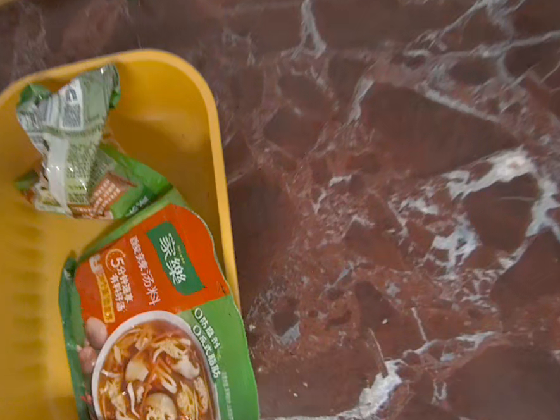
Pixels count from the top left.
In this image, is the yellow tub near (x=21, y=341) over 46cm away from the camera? nope
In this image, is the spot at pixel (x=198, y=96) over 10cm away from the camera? yep
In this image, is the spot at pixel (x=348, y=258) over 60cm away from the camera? nope
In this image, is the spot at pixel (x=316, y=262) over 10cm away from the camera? yep
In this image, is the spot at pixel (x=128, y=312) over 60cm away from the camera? nope
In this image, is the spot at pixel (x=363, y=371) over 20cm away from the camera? yep
